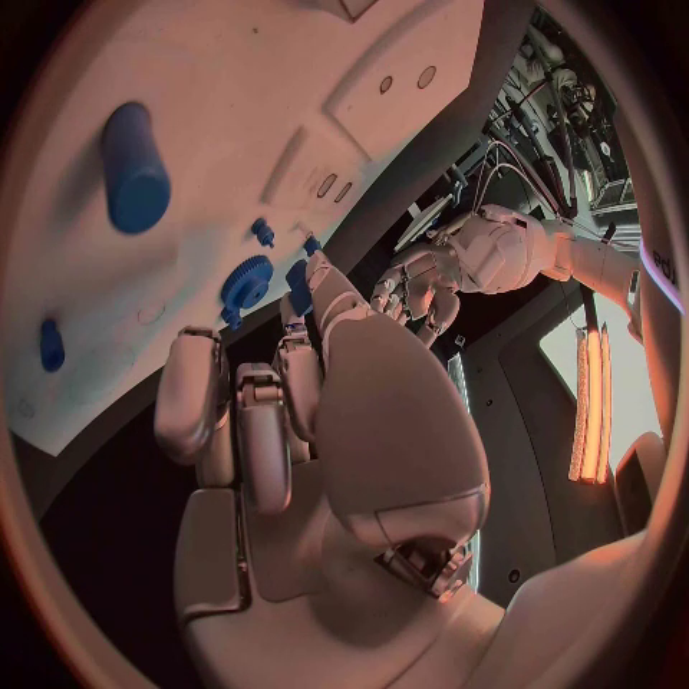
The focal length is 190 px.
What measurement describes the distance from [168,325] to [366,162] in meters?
0.227

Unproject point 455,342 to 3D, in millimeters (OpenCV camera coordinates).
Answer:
(1929, -21, 2861)

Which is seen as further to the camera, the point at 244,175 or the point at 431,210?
the point at 431,210

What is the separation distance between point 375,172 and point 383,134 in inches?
2.58

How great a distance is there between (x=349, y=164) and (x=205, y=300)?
0.545 ft

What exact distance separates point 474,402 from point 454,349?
45.36 inches

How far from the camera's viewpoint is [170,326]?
0.424ft

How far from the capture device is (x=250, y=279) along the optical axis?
169 millimetres

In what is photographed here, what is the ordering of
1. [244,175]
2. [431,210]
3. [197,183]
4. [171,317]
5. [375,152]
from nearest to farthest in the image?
[197,183]
[244,175]
[171,317]
[375,152]
[431,210]

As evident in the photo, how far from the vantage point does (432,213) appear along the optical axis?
1.262m

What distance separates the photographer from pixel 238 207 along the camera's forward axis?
0.347 feet

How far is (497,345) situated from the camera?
2.168m

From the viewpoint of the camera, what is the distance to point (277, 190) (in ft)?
0.371

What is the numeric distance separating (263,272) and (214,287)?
0.049 m

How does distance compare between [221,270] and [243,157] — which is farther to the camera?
[221,270]

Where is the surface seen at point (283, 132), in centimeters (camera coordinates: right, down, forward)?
(-3.2, -9.7, 8.2)

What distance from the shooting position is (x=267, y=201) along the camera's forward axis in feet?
0.388

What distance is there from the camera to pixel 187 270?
0.352ft

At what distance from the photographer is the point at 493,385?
1.798m

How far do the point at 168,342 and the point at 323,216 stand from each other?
0.656 ft

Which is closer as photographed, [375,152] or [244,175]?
[244,175]

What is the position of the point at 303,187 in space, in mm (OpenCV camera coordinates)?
(-28, -98, 130)

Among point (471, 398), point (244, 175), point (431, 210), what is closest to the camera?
point (244, 175)
